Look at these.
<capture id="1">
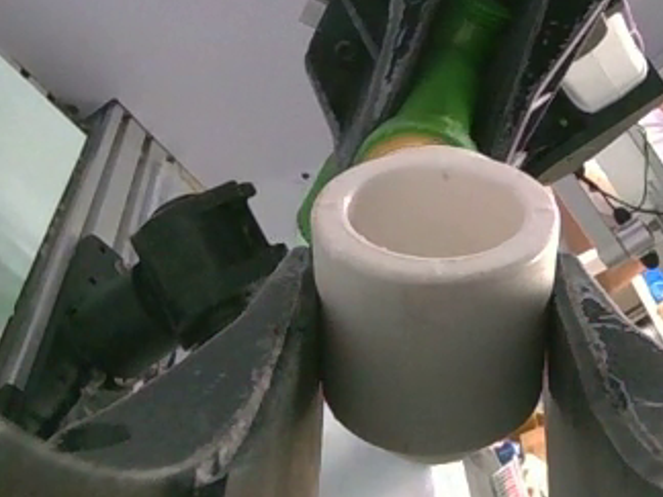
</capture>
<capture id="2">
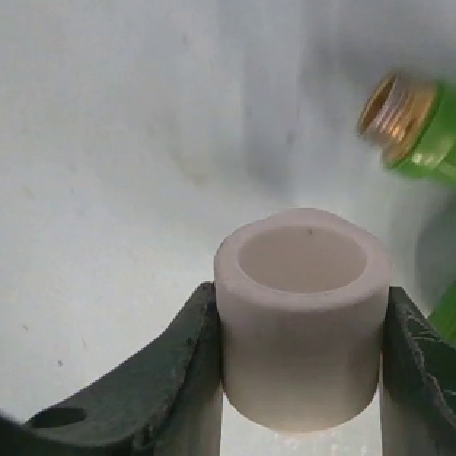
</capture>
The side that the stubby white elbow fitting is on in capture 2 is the right.
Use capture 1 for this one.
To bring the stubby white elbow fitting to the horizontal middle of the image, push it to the left.
